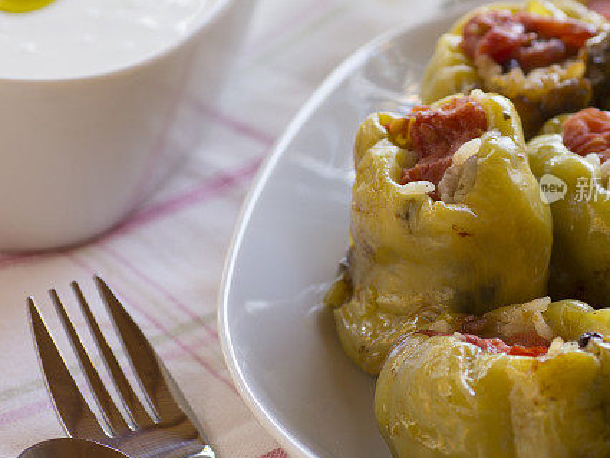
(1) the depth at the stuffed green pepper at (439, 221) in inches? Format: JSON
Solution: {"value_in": 17.6}
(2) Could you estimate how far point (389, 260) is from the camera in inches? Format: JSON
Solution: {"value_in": 18.2}
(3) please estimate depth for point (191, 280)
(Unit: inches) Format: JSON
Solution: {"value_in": 21.2}
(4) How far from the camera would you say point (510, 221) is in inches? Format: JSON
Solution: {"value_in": 17.7}
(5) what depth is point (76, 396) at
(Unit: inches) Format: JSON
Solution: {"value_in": 18.7}
